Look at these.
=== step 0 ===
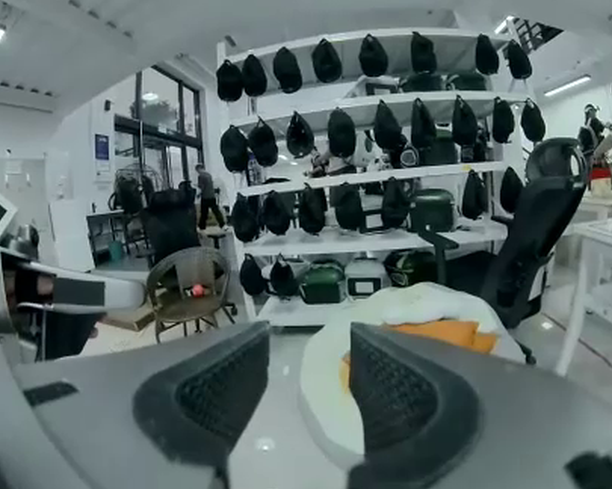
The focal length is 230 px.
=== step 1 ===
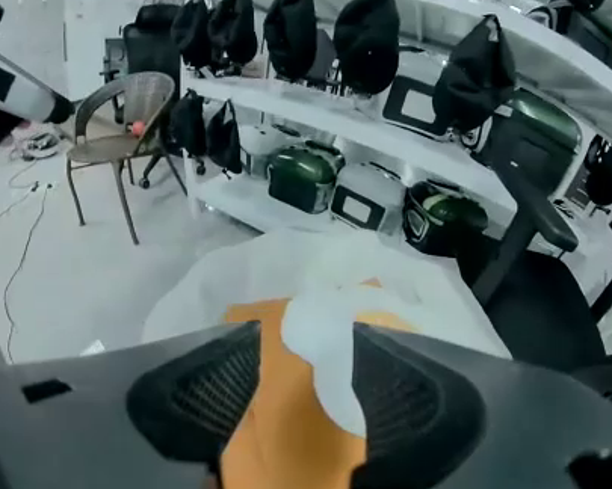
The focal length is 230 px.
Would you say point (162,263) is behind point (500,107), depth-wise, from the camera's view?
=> yes
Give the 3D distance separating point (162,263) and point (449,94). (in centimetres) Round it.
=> 111 cm
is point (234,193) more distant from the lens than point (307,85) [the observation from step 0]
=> no
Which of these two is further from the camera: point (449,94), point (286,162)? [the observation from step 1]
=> point (286,162)
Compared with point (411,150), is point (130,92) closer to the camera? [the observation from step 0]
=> no
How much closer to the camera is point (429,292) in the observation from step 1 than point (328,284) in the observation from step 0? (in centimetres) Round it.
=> 108 cm
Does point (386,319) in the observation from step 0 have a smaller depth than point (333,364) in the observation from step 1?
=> no
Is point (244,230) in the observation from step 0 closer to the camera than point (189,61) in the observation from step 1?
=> no
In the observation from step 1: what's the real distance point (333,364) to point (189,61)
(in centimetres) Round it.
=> 94 cm
